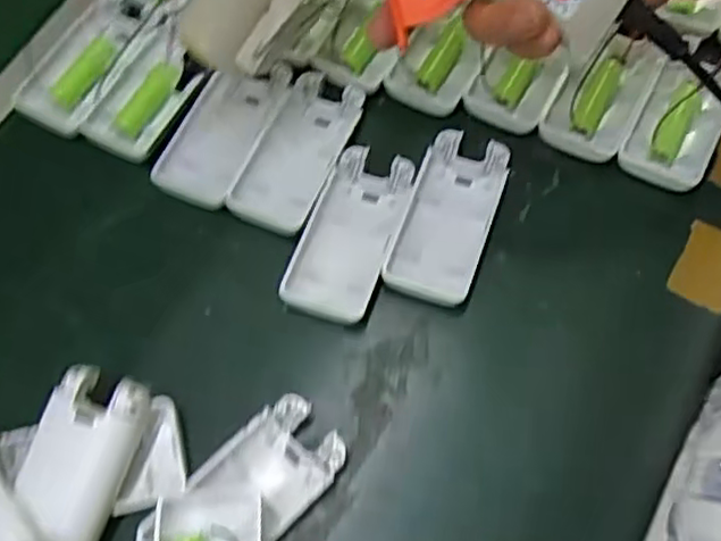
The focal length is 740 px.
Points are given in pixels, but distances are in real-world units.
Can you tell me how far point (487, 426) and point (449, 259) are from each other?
88 millimetres

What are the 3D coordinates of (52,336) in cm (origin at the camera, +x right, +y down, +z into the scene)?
(-15.9, 3.5, 38.8)

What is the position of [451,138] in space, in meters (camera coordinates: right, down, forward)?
(0.049, -0.071, 0.402)

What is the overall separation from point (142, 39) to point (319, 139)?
0.121 metres

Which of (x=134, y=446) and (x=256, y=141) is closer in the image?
(x=134, y=446)

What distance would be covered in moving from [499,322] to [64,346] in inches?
8.83

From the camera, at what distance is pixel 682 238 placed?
1.272 ft

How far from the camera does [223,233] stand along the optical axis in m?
0.395

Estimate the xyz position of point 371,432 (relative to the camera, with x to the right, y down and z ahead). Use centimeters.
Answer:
(0.6, 7.8, 35.5)

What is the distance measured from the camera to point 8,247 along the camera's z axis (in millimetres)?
401

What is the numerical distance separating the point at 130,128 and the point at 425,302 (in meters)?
0.199

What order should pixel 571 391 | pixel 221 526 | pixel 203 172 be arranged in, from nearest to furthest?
pixel 221 526 → pixel 571 391 → pixel 203 172

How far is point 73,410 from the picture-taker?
33.0cm

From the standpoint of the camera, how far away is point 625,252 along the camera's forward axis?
0.387m

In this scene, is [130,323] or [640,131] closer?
[130,323]

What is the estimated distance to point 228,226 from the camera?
1.298ft

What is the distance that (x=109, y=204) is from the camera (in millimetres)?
410

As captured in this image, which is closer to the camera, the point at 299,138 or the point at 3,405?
the point at 3,405

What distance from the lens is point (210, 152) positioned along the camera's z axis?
16.05 inches

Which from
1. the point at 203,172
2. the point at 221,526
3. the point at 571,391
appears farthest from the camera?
the point at 203,172

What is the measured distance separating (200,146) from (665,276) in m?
0.257

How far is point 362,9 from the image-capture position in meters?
0.444
